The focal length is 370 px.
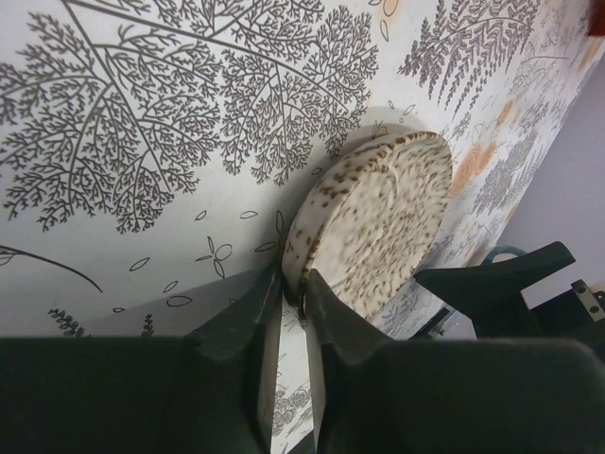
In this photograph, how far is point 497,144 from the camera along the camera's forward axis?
314 millimetres

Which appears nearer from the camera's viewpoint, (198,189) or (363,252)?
(198,189)

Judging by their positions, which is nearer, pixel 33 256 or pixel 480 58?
pixel 33 256

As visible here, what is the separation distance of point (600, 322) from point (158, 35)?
1.045 feet

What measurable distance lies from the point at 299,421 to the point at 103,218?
0.253 metres

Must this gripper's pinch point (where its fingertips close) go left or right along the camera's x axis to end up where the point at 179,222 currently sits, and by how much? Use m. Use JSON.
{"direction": "left", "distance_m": 0.031}

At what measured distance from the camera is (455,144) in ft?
0.770

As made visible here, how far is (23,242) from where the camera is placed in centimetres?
7.5

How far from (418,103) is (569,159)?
1.763 feet

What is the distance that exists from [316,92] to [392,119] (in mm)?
57

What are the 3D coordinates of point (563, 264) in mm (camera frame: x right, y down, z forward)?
(214, 27, 292)

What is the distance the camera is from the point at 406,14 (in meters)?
0.132

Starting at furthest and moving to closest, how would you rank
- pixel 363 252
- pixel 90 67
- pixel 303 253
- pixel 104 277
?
pixel 363 252, pixel 303 253, pixel 104 277, pixel 90 67

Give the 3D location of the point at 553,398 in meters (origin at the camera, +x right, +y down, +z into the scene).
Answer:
(0.021, 0.014, 0.030)

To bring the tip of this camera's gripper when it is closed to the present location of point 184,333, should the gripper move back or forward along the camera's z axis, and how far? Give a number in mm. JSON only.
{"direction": "back", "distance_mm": 21}

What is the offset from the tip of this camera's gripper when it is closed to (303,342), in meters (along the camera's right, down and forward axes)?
(0.006, 0.046, 0.063)

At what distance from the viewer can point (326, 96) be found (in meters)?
0.122

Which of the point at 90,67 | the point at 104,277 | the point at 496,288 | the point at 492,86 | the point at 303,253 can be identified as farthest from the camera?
the point at 496,288

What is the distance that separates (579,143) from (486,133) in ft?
1.315

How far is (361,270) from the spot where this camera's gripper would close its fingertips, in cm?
6.4

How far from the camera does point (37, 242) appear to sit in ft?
0.253

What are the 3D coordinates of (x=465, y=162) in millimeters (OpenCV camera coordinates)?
(125, -50, 271)

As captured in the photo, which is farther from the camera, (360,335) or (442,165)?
(442,165)

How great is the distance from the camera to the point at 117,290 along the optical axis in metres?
0.099

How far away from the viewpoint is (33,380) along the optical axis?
0.031m

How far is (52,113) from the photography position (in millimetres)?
68
